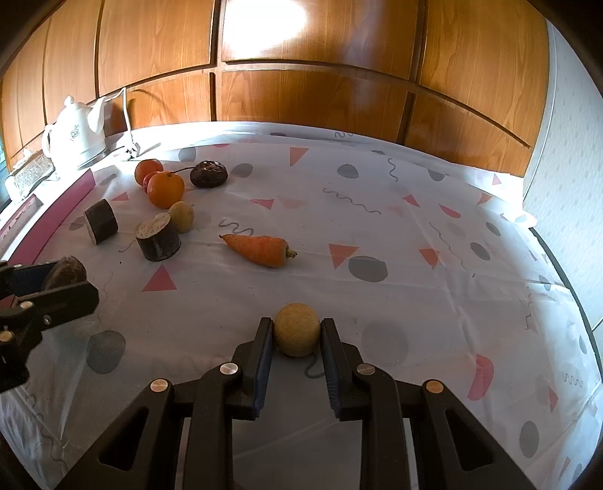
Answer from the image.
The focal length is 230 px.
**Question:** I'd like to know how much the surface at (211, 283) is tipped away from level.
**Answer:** 0°.

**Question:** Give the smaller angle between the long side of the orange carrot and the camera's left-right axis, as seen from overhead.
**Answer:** 21°.

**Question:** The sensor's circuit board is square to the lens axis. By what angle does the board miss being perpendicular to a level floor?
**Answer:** 39°.

